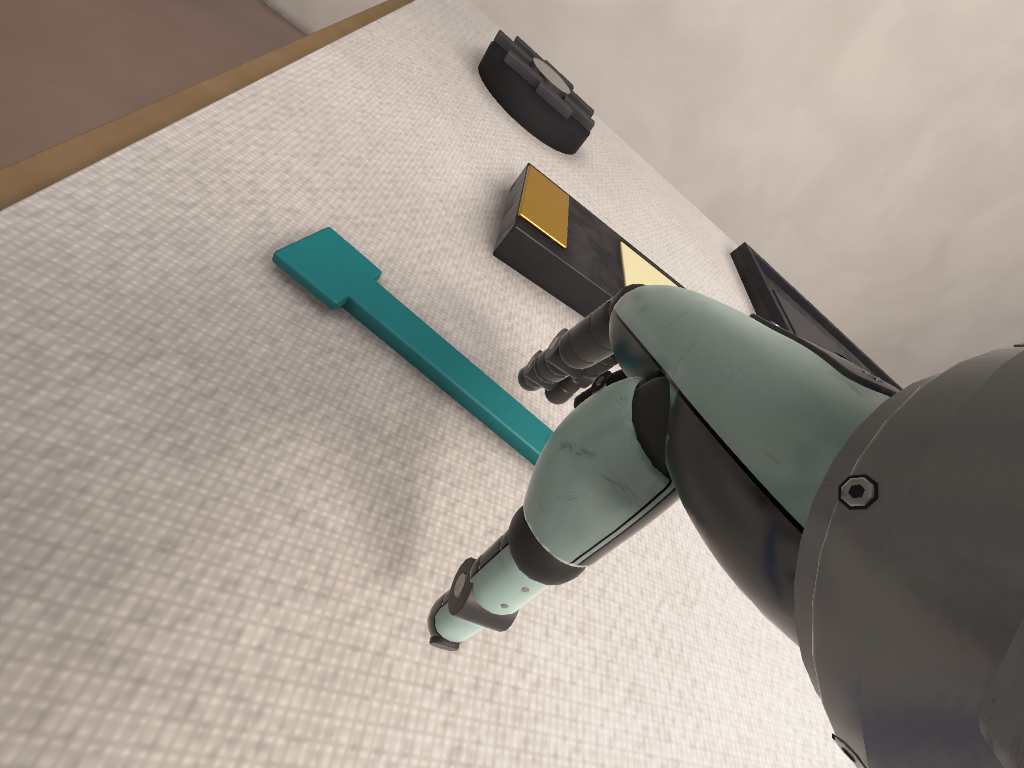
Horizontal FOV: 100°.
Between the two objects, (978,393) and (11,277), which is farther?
(11,277)

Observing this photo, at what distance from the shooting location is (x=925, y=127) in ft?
5.927

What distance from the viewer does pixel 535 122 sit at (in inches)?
22.21

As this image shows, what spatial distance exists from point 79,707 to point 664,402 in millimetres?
173

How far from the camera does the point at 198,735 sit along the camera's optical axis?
127mm

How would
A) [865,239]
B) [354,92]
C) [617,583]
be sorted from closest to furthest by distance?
[617,583], [354,92], [865,239]

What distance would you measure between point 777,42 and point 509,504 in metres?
2.235

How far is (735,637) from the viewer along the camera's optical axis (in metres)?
0.289

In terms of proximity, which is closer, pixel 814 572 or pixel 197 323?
pixel 814 572

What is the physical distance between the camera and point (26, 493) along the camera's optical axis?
0.132m

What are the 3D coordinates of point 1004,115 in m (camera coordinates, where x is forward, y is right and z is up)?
(1.748, 2.001, 1.091)

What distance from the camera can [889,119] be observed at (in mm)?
1800

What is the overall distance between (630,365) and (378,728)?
0.155 metres

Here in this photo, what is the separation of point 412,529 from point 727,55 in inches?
87.66

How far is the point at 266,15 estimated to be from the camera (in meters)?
1.704

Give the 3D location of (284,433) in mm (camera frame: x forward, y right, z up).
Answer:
(186, -98, -21)

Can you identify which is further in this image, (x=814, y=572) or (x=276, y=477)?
(x=276, y=477)

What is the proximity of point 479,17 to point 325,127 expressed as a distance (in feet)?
1.981

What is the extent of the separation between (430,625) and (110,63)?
1.717 meters

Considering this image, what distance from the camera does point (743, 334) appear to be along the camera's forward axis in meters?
0.082

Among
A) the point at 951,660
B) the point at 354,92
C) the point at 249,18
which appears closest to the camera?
the point at 951,660

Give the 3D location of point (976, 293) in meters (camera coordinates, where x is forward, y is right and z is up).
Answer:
(2.322, 2.507, 0.488)

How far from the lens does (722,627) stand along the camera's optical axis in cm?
28.7
